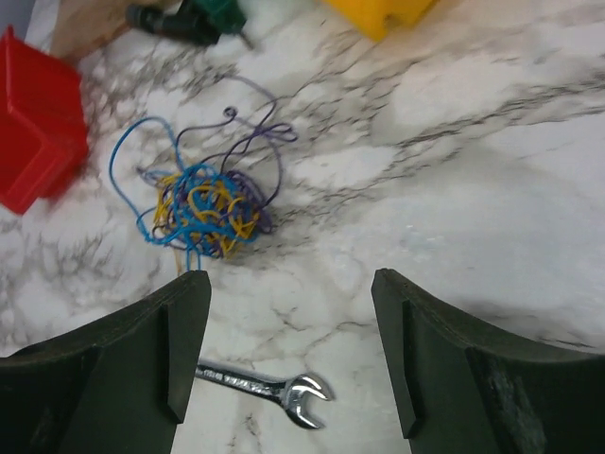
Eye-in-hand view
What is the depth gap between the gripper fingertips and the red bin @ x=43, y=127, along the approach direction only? 24.4 centimeters
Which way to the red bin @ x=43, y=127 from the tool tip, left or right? left
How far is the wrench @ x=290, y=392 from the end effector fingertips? 10.1 centimeters
